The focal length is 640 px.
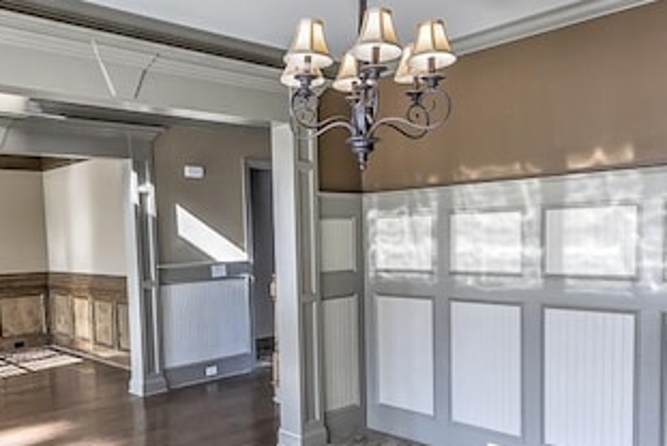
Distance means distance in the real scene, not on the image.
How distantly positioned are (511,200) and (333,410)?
180 cm

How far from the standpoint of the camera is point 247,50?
3830mm

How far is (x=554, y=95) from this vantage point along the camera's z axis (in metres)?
3.65

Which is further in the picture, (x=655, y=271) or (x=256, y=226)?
(x=256, y=226)

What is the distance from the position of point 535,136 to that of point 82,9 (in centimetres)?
249

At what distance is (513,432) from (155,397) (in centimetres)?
325

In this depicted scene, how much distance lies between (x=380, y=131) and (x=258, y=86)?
995 millimetres

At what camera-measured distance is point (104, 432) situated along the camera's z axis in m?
4.53

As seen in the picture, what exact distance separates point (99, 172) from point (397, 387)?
14.3 ft

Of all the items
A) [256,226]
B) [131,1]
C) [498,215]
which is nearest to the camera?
[131,1]

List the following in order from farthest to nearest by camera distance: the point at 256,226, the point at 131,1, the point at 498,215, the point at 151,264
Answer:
the point at 256,226, the point at 151,264, the point at 498,215, the point at 131,1

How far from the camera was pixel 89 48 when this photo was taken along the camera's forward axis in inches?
121

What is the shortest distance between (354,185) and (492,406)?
1712 mm

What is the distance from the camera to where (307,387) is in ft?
13.4

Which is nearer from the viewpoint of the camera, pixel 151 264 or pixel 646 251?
pixel 646 251

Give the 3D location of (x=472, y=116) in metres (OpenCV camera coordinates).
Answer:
(0.83, -0.63, 4.00)

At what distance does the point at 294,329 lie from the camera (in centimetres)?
406

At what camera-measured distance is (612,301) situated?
3382 millimetres

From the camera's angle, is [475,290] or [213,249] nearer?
[475,290]

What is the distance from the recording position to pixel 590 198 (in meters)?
3.46

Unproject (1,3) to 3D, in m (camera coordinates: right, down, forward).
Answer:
(-1.52, -0.99, 2.90)

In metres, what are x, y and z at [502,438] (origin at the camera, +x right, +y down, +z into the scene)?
(1.01, 1.30, 3.78)

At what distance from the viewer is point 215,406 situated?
206 inches
